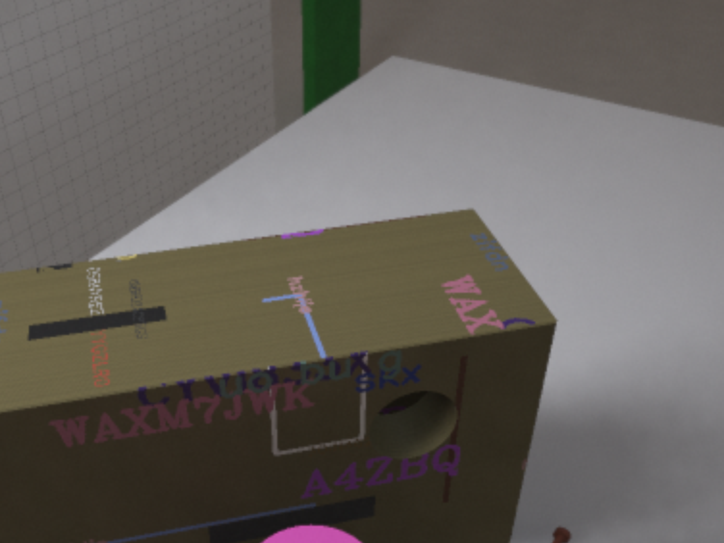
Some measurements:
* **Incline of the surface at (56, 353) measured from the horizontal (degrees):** 0°
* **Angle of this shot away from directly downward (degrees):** 56°
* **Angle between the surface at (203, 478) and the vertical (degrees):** 0°
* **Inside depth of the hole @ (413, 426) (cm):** 2 centimetres
